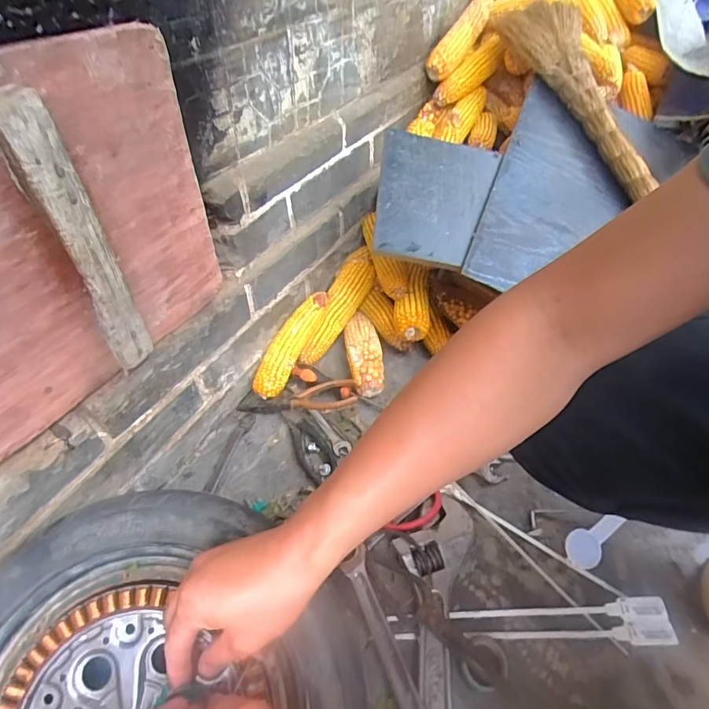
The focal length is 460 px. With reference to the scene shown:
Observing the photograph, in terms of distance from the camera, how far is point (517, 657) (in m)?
0.474

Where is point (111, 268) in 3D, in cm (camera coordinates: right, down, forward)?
(-22.4, -7.9, 42.1)

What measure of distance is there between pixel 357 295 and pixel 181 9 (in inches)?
16.88

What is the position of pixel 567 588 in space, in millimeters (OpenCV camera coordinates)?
(241, 264, 517)

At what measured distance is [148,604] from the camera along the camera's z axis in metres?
0.372

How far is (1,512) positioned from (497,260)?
629 millimetres

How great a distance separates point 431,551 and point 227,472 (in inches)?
11.42

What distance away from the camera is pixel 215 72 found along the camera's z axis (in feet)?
1.618

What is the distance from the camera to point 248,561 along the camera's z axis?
12.38 inches

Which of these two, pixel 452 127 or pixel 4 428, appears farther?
pixel 452 127

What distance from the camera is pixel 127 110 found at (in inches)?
16.08

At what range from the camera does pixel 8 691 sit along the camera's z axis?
34.8cm

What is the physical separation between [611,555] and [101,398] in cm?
60.8

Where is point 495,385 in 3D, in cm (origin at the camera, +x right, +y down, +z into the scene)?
(9.4, 2.1, 30.4)

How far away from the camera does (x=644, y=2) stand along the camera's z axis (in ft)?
3.022

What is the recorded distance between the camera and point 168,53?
1.399 ft

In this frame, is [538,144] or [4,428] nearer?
[4,428]

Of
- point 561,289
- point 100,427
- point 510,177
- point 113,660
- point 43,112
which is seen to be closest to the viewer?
point 561,289

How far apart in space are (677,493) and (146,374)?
1.667 ft

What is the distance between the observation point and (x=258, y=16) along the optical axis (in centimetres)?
51.2

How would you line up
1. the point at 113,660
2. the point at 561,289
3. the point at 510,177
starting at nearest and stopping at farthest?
the point at 561,289, the point at 113,660, the point at 510,177

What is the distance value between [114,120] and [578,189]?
0.650 meters

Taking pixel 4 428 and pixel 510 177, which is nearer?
pixel 4 428
